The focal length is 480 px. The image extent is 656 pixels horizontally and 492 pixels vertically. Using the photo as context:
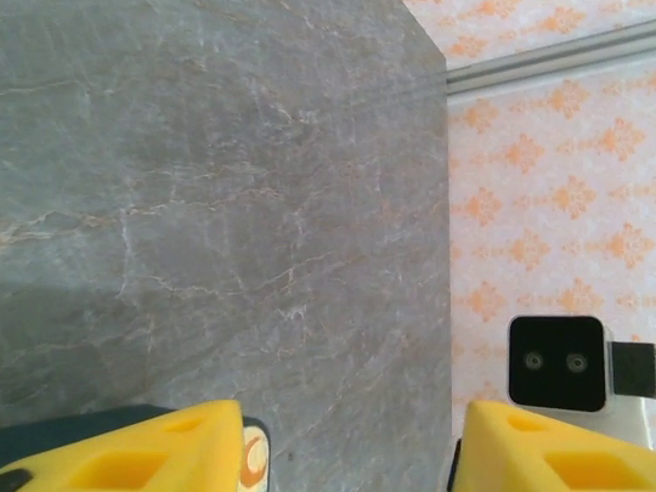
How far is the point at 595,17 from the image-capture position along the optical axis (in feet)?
1.93

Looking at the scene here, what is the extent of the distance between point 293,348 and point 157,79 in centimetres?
20.1

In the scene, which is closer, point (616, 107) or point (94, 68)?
point (94, 68)

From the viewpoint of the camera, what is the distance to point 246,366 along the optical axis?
1.022 ft

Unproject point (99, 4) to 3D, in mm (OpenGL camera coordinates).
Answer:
(-113, 120, -239)

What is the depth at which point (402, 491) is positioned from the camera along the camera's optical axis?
49.3 centimetres

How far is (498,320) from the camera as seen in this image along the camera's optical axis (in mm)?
671

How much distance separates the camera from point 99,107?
0.24 metres

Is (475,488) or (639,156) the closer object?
(475,488)

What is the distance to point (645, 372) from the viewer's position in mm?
192

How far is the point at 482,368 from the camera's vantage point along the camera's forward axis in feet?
2.21

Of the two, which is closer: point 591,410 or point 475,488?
point 475,488

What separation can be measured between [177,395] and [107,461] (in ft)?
0.68

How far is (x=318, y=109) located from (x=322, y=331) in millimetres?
183

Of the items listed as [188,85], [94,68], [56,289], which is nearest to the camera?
[56,289]

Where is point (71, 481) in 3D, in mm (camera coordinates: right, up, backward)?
(-34, -32, -65)

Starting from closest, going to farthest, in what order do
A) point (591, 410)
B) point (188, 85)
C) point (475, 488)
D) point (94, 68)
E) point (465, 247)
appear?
1. point (475, 488)
2. point (591, 410)
3. point (94, 68)
4. point (188, 85)
5. point (465, 247)

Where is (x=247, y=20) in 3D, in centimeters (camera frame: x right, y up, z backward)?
(-5.6, 15.6, -33.0)

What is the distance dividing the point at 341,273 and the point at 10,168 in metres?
0.27

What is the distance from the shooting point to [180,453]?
0.07m

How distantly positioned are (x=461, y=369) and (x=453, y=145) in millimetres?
343

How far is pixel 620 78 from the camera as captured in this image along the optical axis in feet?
2.04

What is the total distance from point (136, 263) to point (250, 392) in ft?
0.39
